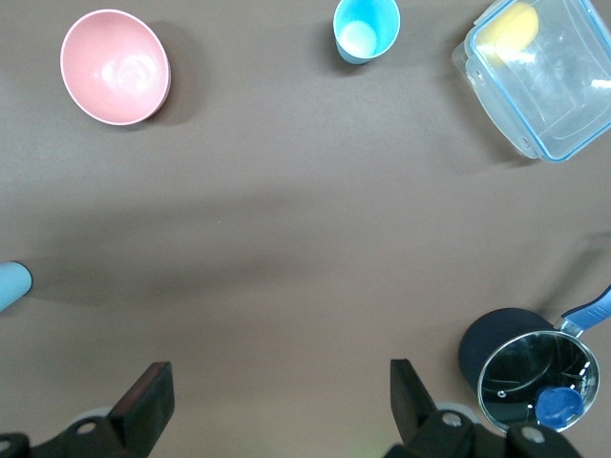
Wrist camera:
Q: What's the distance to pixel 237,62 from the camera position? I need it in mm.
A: about 503 millimetres
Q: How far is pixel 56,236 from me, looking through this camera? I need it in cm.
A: about 56 centimetres
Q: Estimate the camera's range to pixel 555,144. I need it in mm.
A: about 468 millimetres
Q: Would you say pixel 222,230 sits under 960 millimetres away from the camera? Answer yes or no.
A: yes
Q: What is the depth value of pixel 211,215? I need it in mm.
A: about 554 millimetres
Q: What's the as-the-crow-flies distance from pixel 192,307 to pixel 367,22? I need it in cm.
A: about 49 centimetres
